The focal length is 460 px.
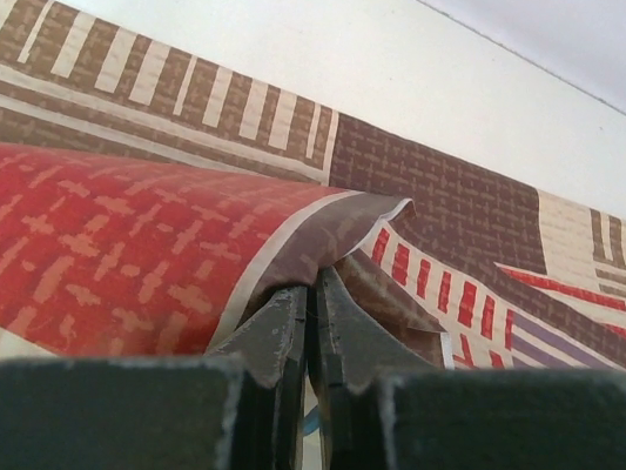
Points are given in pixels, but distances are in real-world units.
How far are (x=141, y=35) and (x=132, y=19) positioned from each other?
16mm

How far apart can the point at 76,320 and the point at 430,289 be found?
22.8cm

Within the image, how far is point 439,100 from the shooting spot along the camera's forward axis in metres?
0.396

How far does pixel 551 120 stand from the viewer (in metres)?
0.454

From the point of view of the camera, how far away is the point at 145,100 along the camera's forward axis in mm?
277

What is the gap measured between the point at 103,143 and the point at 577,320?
13.53 inches

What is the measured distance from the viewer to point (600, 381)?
0.111 feet

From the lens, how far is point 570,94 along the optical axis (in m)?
0.497

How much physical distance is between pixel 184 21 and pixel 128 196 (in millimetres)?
236

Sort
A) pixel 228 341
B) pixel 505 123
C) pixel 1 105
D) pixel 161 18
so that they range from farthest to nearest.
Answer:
pixel 505 123, pixel 161 18, pixel 1 105, pixel 228 341

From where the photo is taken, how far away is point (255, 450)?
40 millimetres

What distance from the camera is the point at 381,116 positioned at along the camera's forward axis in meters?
0.355

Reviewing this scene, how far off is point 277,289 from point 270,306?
0.046 ft

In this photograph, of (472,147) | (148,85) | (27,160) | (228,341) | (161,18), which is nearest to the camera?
(228,341)

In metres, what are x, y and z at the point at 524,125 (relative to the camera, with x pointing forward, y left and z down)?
(0.431, -0.202, -0.105)

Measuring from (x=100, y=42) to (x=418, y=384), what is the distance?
317mm

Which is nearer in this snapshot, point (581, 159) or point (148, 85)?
point (148, 85)

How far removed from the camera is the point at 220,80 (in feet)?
1.010

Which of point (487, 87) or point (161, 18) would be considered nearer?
point (161, 18)

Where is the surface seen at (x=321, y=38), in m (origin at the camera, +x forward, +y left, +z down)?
(0.370, -0.007, -0.162)

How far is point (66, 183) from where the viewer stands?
136 millimetres

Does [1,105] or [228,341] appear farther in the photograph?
[1,105]

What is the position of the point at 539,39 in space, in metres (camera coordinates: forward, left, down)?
(0.500, -0.254, -0.219)
